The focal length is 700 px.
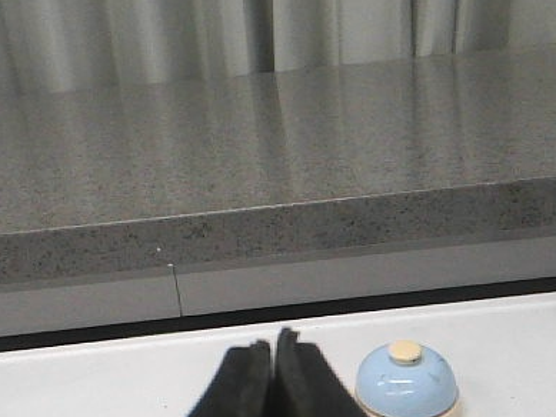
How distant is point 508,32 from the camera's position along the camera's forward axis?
1.150 metres

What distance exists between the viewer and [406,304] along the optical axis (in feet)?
1.862

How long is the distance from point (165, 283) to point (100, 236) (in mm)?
63

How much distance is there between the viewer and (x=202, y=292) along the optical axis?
54.6 cm

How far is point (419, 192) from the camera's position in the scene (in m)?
0.510

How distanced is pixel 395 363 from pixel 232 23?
77.3 cm

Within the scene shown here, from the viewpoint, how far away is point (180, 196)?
553mm

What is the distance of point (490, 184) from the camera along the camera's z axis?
0.510 metres

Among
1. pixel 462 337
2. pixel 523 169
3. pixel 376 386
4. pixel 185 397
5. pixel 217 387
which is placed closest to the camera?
pixel 217 387

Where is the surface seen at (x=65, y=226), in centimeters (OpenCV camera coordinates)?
(-15.6, 1.3, 51.3)

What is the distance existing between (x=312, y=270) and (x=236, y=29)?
0.627 meters

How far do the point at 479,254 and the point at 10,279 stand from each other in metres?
0.355

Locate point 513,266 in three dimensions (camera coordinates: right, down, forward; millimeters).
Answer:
(179, 44, 536)

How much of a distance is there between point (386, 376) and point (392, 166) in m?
0.215

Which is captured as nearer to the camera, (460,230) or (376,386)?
(376,386)

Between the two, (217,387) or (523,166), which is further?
(523,166)

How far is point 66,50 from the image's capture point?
106.7 centimetres

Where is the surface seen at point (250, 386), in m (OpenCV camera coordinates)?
(-0.004, 0.026, 0.103)

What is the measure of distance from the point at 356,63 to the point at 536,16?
1.003 feet

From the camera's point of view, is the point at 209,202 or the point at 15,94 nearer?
the point at 209,202

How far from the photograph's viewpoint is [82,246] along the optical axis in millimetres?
515

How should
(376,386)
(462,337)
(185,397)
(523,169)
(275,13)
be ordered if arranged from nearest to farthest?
(376,386) < (185,397) < (462,337) < (523,169) < (275,13)

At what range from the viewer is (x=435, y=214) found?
1.696 feet
